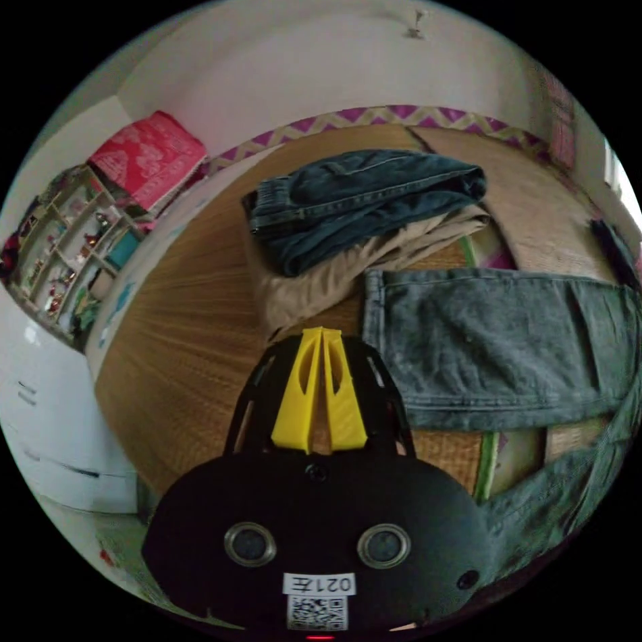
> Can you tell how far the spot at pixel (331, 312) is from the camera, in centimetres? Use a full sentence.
The distance between the lens and the spot at pixel (331, 312) is 31.1 centimetres.
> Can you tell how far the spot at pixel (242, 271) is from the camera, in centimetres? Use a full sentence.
The distance between the lens and the spot at pixel (242, 271) is 43.4 centimetres.
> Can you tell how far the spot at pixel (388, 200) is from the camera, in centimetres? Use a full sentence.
The distance between the lens and the spot at pixel (388, 200) is 28.9 centimetres.
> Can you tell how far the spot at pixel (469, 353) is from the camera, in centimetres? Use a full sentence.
The distance between the lens and the spot at pixel (469, 353) is 20.0 centimetres.
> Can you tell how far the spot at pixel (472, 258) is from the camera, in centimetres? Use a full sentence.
The distance between the lens and the spot at pixel (472, 258) is 28.9 centimetres.
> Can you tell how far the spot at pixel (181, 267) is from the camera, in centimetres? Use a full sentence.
The distance between the lens and the spot at pixel (181, 267) is 59.0 centimetres.
